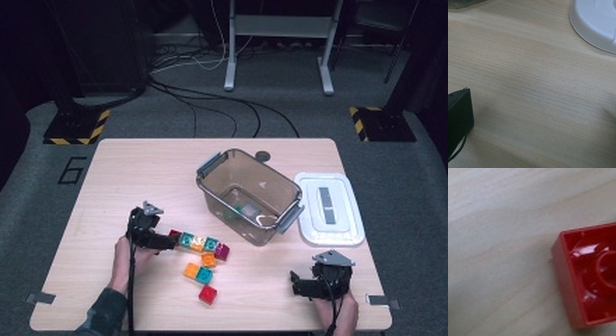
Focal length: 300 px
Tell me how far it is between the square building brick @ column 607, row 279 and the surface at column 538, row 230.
Around 0.037 m.

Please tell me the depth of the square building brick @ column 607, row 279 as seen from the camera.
About 0.107 m from the camera.

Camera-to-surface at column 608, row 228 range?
Close to 0.107 m.

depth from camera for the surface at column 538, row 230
Estimated at 0.130 m.

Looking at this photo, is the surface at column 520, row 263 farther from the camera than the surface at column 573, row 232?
yes

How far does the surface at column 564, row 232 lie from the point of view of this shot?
It's 0.105 m away.

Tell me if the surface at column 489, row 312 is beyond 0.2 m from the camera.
no

